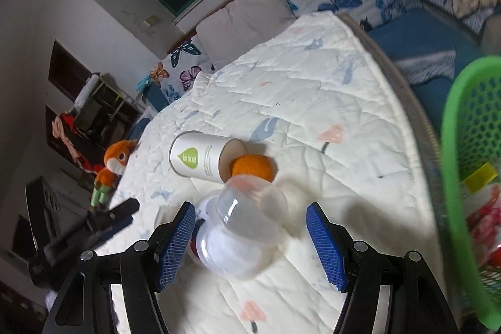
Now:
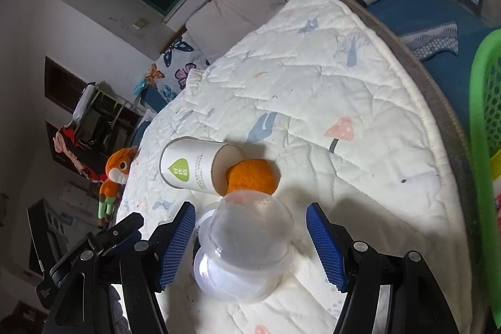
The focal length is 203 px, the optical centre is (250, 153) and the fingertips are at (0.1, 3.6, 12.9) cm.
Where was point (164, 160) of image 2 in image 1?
[174, 148]
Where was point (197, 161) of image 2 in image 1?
[207, 151]
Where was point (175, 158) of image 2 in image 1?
[186, 147]
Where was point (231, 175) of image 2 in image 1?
[235, 165]
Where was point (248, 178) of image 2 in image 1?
[250, 168]
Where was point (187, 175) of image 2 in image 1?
[195, 162]
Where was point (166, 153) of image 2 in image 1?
[177, 142]
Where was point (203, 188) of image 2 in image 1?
[209, 175]
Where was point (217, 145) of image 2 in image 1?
[225, 139]
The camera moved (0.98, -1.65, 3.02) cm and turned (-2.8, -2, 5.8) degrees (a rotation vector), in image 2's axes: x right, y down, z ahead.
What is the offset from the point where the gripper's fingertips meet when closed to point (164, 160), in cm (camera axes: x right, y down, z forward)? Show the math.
Match in image 1: (174, 148)
Lens distortion: too large to triangulate
Depth by eye ~ 21.7 cm
Right of the camera ~ -9.9 cm
Down from the camera ~ 0.8 cm
From the fingertips = (right, down, depth) - fingertips = (-9.9, 0.8, 21.7) - (0.1, 3.6, 12.9) = (-10.0, -2.8, 8.8) cm
If I closed now, would that point be between the fingertips? no
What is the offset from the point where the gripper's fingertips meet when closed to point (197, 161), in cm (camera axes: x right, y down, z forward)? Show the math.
Match in image 1: (207, 151)
Lens distortion: small
Corrected for the turn = (207, 151) rotated by (2.8, 2, -5.8) degrees = (214, 145)
Shift in x = 214 - 197 = 17 px
Pixels from centre = 214 - 250 = -36 px
Depth = (focal length * move right - pixels from centre * move ahead) / shift = (203 * 0.98 - (-36) * 3.02) / 17 = (198.94 - (-108.72)) / 17 = 307.66 / 17 = 18.1 cm
Right of the camera ~ -4.9 cm
Down from the camera ~ 0.7 cm
From the fingertips = (right, down, depth) - fingertips = (-4.9, 0.7, 18.1) - (0.1, 3.6, 12.9) = (-5.0, -2.9, 5.2) cm
If I closed now, would that point be between the fingertips? no
